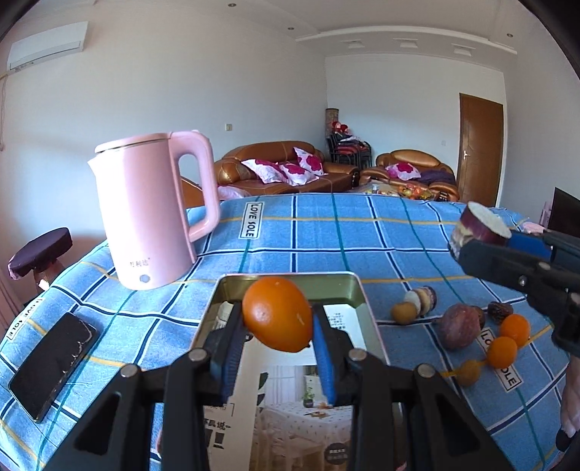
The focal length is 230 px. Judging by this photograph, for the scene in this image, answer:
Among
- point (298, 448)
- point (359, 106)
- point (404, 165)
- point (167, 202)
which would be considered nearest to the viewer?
point (298, 448)

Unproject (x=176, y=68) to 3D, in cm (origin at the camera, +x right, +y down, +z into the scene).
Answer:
(-114.7, -179.2, 176.4)

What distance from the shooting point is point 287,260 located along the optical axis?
353 mm

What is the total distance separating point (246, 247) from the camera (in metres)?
0.383

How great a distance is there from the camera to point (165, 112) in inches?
72.94

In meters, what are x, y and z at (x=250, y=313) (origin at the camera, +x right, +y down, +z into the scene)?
(-0.018, 0.036, 0.101)

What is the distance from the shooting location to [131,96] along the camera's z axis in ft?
4.922

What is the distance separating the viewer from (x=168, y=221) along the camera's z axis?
0.963ft

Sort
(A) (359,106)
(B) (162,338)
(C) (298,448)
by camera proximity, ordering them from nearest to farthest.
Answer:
(C) (298,448) → (B) (162,338) → (A) (359,106)

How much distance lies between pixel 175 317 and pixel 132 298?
3.66 inches

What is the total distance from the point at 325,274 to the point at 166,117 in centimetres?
241.9

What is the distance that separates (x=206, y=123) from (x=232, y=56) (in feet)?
3.413

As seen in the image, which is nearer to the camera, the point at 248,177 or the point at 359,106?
the point at 248,177

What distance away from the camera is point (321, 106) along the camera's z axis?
13.251ft

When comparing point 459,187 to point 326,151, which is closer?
point 459,187

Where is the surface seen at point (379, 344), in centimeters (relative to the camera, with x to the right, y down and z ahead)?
(6.9, 8.1, 15.4)

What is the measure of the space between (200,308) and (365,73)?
15.924 feet

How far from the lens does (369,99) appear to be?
12.134 feet

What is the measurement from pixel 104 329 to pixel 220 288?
6.77 inches

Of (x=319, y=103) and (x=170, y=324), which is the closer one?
(x=170, y=324)

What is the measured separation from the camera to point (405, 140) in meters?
3.619

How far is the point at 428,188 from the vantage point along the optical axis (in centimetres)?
277.9

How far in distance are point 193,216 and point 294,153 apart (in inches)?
114.37
